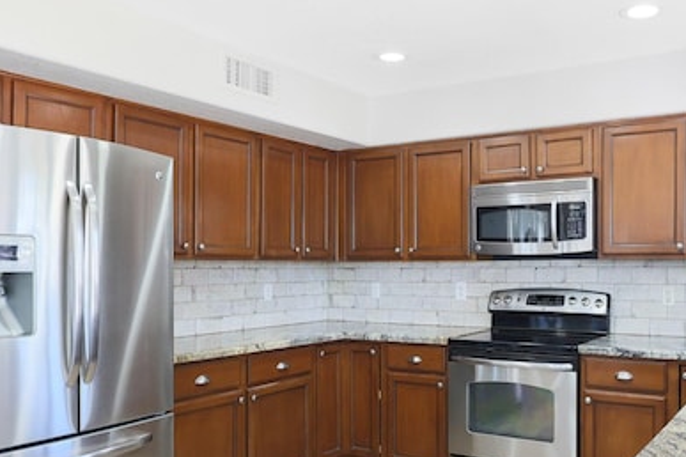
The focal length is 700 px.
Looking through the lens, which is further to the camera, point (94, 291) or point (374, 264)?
point (374, 264)

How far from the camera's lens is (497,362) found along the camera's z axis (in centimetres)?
363

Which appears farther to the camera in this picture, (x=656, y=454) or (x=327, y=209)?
(x=327, y=209)

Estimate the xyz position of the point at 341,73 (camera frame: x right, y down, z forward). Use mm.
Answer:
(-2, -893, 4105)

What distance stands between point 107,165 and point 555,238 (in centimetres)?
230

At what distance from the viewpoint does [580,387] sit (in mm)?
3364

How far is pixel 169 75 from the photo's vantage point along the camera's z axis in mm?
3306

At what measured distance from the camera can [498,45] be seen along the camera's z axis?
137 inches

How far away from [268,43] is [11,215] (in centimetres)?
162

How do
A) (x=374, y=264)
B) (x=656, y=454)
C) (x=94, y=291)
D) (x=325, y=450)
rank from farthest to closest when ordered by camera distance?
(x=374, y=264)
(x=325, y=450)
(x=94, y=291)
(x=656, y=454)

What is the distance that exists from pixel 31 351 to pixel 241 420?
4.42ft

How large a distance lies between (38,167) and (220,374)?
4.53 ft

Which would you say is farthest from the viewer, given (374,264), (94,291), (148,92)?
(374,264)

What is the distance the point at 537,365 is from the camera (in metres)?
3.48

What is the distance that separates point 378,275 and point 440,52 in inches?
69.1

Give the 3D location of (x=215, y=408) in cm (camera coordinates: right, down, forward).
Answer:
(-61, 87, 341)

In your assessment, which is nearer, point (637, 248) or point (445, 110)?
point (637, 248)

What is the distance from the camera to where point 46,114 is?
10.0ft

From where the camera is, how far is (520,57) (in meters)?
3.68

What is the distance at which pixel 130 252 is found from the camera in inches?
110

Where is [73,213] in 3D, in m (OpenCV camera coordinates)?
(-0.94, -0.05, 2.58)

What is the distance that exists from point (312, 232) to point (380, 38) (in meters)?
1.44

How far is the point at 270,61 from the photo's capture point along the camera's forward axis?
3.86 metres
